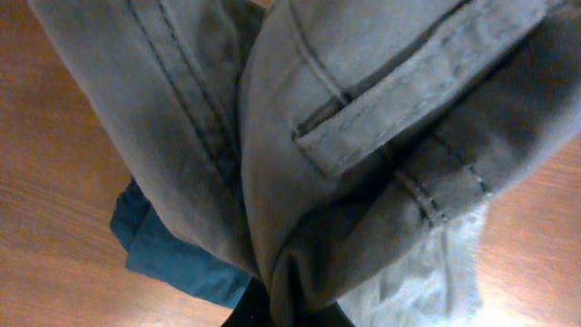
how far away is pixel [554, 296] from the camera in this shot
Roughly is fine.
12 inches.
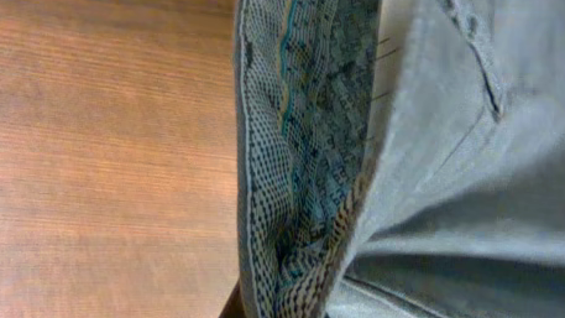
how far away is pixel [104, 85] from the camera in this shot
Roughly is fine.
7 inches.
